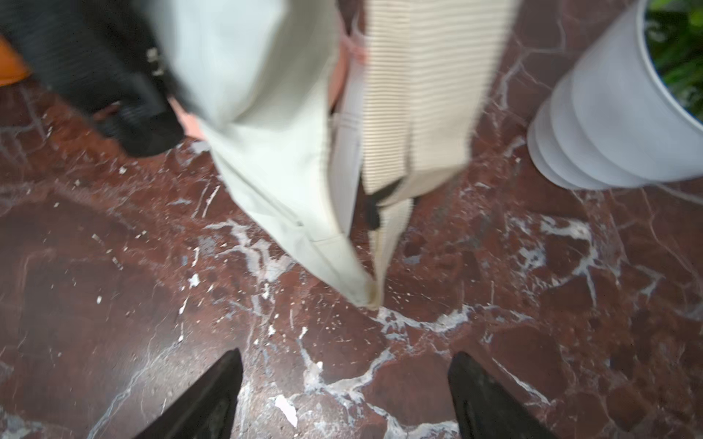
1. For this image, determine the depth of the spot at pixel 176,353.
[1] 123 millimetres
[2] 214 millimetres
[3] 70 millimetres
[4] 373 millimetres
[2]
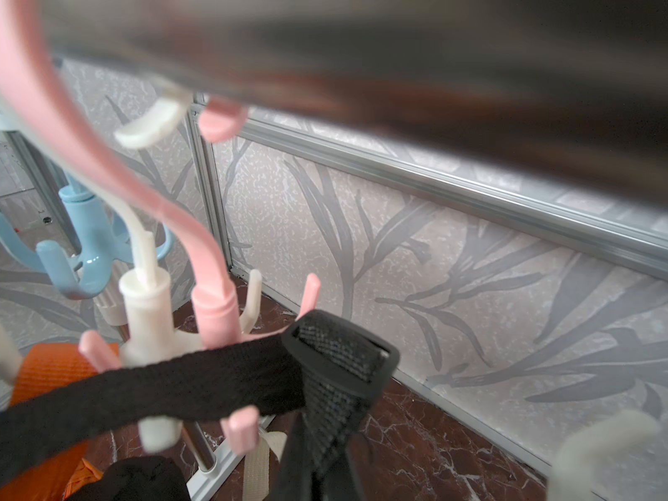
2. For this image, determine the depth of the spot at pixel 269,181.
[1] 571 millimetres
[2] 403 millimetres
[1]
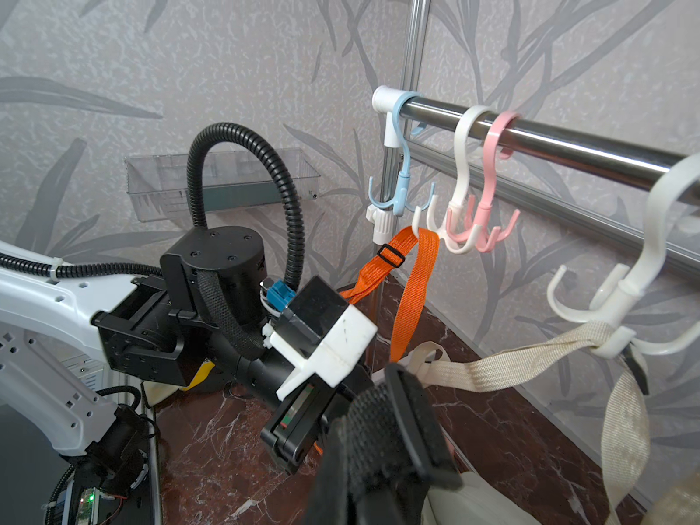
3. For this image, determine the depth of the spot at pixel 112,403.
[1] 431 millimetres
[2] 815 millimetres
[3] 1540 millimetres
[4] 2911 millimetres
[1]
